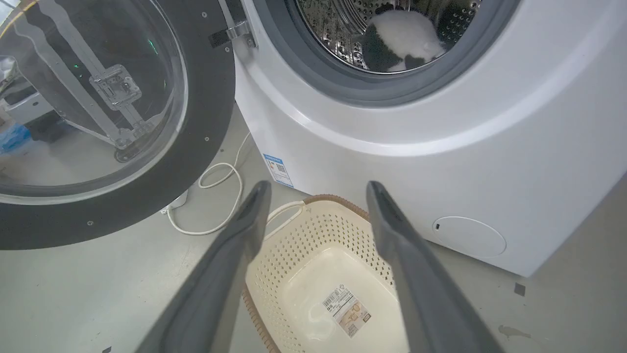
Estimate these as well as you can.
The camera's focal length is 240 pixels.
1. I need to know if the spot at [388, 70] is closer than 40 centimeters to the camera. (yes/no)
no
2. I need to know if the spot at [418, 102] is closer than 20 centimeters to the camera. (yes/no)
no
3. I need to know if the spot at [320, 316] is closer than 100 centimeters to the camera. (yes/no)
yes
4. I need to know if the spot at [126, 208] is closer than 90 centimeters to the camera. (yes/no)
yes
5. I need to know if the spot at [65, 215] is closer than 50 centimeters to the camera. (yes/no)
yes
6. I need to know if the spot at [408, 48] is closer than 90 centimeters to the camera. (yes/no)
yes
